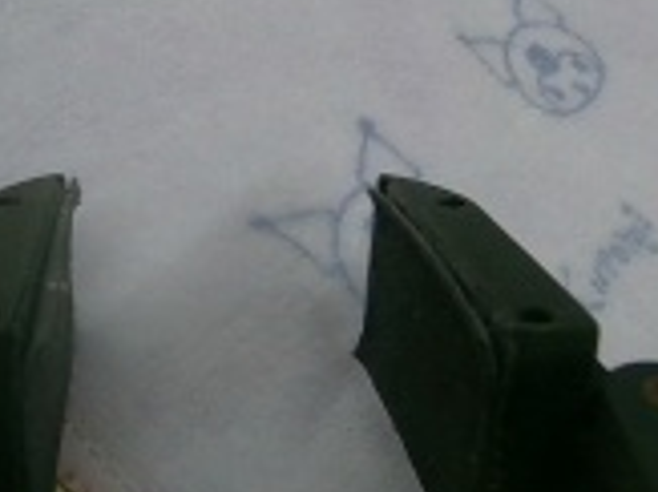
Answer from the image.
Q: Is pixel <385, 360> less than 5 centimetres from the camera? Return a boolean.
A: False
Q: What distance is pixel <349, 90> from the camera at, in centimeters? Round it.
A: 13
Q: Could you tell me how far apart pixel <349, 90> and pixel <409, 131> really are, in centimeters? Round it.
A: 1
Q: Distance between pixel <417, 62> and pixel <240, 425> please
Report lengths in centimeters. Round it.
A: 7
